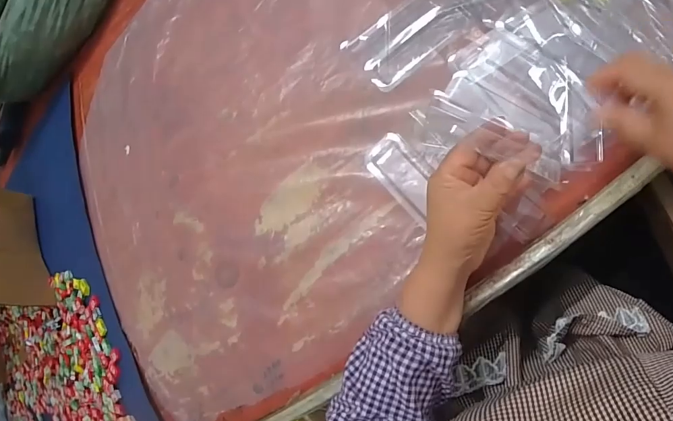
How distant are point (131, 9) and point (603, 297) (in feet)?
3.105

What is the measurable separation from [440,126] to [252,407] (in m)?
0.406

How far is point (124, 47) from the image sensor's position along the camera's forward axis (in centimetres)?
68.1

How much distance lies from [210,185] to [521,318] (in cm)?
44.2

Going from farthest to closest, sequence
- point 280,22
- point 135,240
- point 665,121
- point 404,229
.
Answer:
point 135,240 > point 280,22 > point 404,229 > point 665,121

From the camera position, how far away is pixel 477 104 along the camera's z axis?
38.7cm

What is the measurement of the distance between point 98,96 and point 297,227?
53.7 centimetres

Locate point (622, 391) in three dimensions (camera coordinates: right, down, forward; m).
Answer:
(0.184, 0.131, 0.213)

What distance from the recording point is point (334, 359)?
0.436 metres

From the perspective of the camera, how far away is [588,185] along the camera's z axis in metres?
0.342

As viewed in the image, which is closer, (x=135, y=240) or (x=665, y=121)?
(x=665, y=121)

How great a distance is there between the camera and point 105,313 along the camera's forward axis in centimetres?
61.1

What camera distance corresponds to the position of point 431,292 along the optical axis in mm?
328

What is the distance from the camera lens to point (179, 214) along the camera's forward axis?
559mm

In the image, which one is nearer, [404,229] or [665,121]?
[665,121]

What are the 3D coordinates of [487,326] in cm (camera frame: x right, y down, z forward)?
(18.4, 15.0, 48.5)

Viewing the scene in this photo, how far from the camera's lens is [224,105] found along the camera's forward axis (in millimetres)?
544

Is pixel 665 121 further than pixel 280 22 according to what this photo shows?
No

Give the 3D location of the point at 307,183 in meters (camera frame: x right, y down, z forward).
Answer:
(-0.034, -0.030, 0.474)

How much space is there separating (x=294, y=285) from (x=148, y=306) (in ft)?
0.870

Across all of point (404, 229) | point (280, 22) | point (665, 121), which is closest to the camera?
point (665, 121)

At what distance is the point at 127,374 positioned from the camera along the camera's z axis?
578 mm

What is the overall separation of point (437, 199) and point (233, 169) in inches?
11.67
